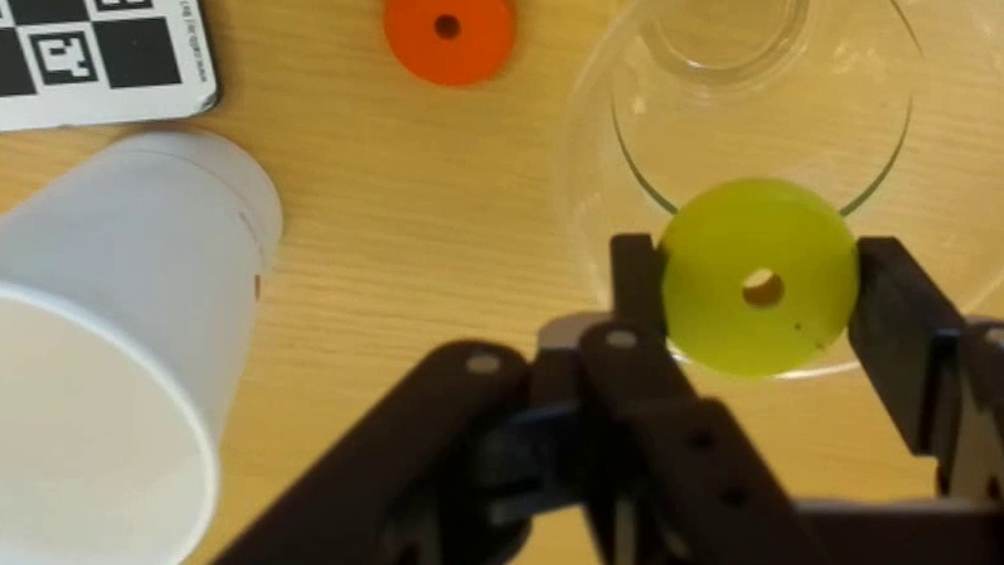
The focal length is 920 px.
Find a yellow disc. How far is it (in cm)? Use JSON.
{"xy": [757, 244], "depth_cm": 15.8}
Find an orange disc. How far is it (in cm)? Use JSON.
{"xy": [450, 8], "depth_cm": 25.4}
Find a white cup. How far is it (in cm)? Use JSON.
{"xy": [91, 279], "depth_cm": 19.6}
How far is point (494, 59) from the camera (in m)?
0.26
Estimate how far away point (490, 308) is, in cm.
31.3
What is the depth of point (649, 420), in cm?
10.1
